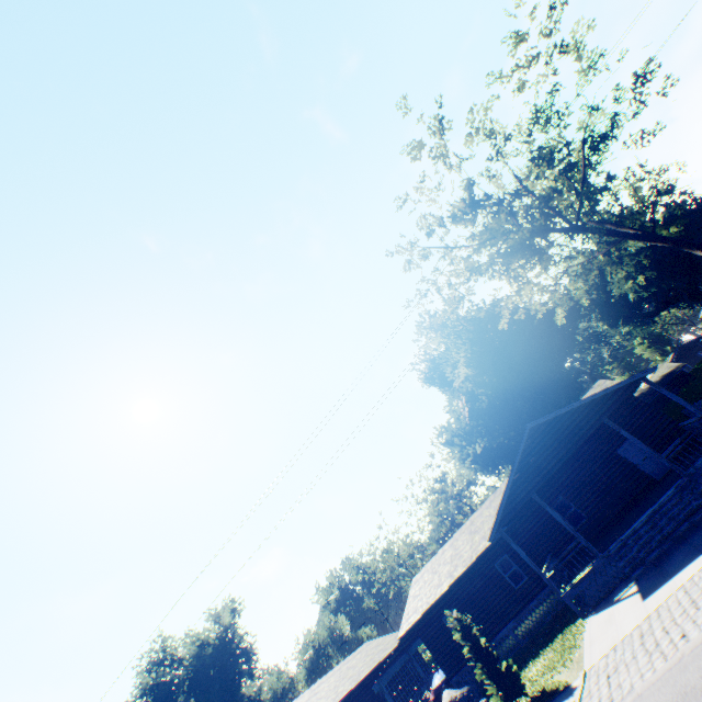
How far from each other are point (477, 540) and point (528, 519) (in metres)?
3.63

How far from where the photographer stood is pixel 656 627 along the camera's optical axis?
9.75 m

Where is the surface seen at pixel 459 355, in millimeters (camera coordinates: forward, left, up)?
(39656, -12207, -558)

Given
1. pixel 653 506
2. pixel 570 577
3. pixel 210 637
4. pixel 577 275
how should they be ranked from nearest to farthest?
pixel 653 506 → pixel 570 577 → pixel 577 275 → pixel 210 637

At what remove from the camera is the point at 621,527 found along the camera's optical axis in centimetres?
1730

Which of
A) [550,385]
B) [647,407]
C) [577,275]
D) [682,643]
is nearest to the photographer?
[682,643]

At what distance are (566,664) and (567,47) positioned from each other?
24.3 m

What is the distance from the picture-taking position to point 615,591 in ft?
48.5

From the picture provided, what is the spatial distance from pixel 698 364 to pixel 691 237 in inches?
880

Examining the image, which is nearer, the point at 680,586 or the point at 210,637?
the point at 680,586

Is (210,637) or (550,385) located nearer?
(550,385)

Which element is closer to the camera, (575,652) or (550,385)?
(575,652)

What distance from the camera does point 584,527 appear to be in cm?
1995

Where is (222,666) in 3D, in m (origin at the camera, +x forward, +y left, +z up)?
(62.34, 22.89, -56.01)

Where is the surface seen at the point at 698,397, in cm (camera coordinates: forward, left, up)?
(3447, -3409, -458)

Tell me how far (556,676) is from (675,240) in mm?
19294

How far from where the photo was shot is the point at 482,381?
3722 cm

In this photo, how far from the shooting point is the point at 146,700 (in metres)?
62.3

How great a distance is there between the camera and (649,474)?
62.7ft

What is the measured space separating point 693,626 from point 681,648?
2.16ft

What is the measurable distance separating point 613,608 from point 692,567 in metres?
4.11

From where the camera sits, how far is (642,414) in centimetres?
1988

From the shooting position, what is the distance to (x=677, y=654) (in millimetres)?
8188
